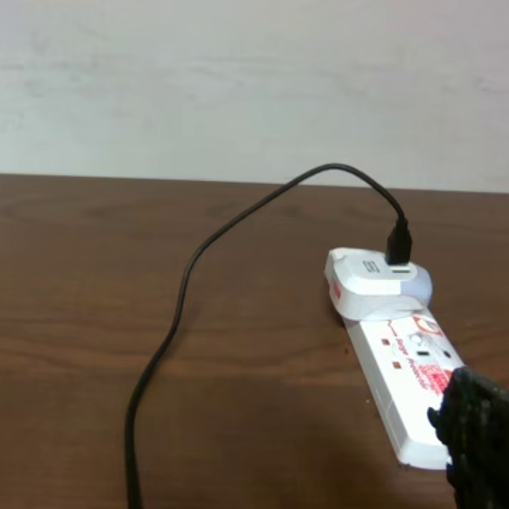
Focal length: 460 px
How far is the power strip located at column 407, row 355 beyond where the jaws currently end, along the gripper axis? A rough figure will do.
Roughly 18 cm.

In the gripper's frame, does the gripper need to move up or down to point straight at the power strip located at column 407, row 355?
Down.

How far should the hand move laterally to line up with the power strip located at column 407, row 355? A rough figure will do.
Right: 14 cm.

